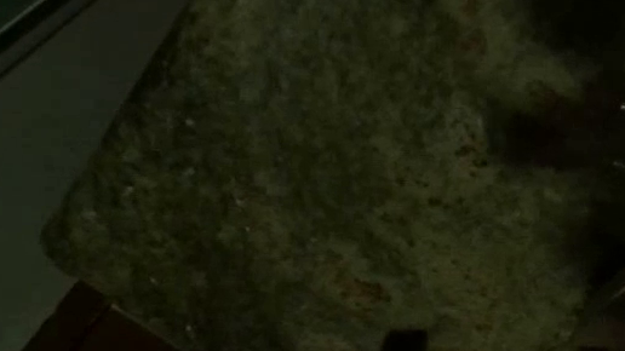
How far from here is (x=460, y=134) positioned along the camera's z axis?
36.7cm

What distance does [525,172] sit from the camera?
0.37 metres

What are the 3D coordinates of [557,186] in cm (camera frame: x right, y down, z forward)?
(10.2, 0.4, 36.5)

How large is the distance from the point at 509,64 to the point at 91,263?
25.7 centimetres

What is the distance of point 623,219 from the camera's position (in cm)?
36.2

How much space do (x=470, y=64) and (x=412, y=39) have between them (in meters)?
0.02

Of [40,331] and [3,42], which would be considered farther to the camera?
[3,42]

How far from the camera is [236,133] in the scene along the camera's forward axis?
40.9 centimetres

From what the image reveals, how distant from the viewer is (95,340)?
49.1cm

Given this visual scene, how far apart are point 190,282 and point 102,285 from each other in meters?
0.05

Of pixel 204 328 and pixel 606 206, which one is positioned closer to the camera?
pixel 606 206

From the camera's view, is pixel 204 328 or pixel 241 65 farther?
pixel 204 328

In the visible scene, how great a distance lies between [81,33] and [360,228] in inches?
13.20

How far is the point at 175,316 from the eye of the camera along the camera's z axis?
496 millimetres

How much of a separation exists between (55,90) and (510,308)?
1.146 feet

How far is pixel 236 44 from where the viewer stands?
1.252 ft

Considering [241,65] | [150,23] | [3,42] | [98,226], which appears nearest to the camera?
[241,65]

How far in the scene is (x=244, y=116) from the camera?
0.40 meters

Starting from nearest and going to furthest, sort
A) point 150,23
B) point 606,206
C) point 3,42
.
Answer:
1. point 606,206
2. point 3,42
3. point 150,23

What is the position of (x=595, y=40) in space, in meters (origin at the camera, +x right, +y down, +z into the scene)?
(0.104, -0.051, 0.323)

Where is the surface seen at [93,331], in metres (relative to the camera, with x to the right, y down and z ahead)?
(-0.112, 0.083, 0.494)

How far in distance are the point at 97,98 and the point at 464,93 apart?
13.43 inches

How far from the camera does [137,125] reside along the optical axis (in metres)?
0.43
